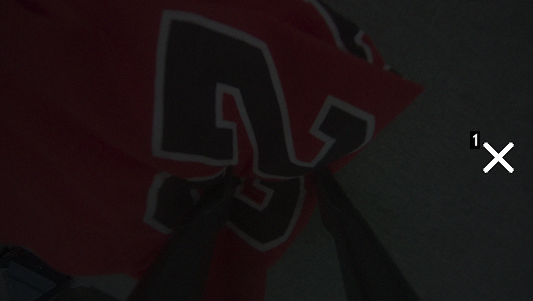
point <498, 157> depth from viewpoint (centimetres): 8.4
